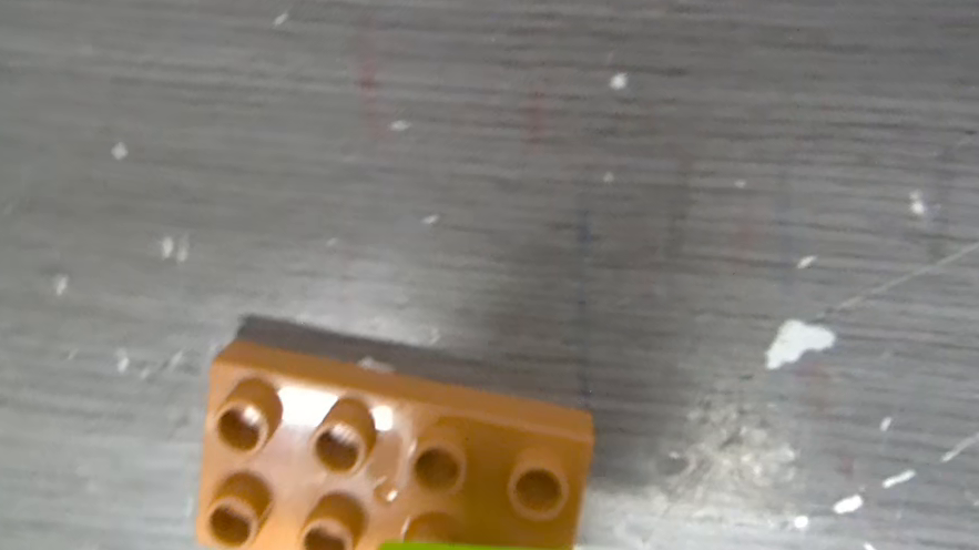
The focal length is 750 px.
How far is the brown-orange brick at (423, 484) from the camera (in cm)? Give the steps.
Real size ≈ 5.9 cm
Edges: (204, 439), (578, 516)
Size in the image = sqrt((578 - 204)^2 + (516 - 439)^2) = 382 px
Depth = focal length * real size / size in the image = 750 * 5.9 / 382 = 11.6 cm
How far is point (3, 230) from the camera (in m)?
0.131
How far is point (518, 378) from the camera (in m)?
0.125
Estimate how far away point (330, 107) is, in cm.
12.1
